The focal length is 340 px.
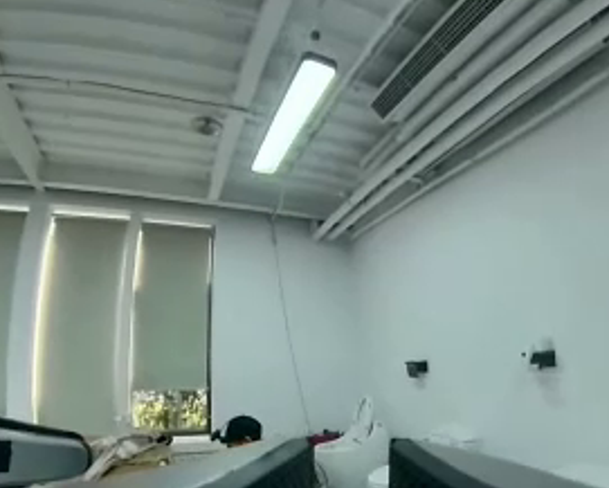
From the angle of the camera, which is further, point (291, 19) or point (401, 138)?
point (401, 138)

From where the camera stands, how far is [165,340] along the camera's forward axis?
3023 mm

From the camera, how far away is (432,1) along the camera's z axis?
1.506 m

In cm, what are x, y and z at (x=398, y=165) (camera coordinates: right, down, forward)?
(67.7, -58.3, 237.7)

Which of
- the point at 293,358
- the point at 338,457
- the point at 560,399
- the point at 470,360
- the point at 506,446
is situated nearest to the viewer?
the point at 560,399

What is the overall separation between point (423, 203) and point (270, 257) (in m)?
1.658

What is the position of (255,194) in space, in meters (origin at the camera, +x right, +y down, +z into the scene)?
(-0.493, -0.491, 3.374)

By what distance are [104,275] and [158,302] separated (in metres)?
0.577

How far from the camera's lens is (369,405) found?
8.618 ft

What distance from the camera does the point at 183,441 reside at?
274.9 centimetres

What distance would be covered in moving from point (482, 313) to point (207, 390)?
2474mm

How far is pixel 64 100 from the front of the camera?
2096mm

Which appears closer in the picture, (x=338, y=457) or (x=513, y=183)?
(x=513, y=183)

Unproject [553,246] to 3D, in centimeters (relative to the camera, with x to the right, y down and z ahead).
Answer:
(138.5, -0.7, 158.6)

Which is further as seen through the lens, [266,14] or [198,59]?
[198,59]

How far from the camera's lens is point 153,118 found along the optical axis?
238.0cm

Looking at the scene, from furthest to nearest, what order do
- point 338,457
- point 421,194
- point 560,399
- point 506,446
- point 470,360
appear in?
point 421,194 > point 338,457 > point 470,360 > point 506,446 > point 560,399

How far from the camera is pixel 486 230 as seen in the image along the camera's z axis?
207.5 cm

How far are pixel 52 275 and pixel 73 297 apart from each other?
0.301m

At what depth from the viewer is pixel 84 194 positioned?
316.4 cm

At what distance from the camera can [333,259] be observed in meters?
3.751

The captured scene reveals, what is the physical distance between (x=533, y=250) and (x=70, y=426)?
385.4 cm

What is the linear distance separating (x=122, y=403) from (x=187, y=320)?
0.963 metres
